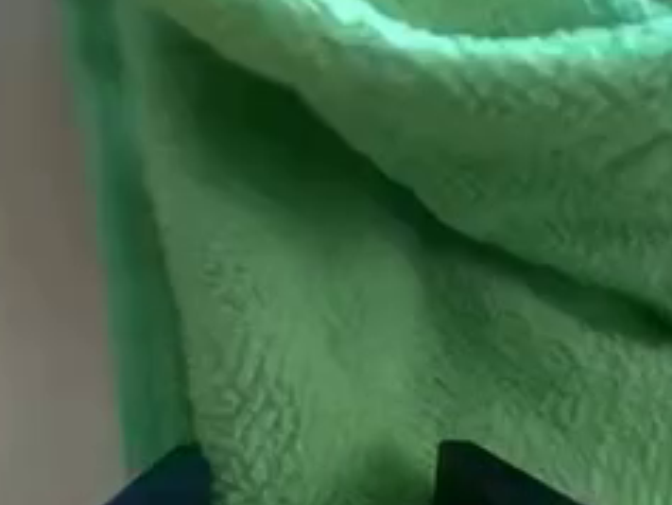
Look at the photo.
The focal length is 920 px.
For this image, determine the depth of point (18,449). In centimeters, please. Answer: 11
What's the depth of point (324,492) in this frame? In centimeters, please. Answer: 10
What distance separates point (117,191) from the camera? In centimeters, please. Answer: 13
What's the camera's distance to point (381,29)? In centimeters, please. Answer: 10
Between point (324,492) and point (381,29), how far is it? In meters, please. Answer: 0.05
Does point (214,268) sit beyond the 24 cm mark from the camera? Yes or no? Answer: No.
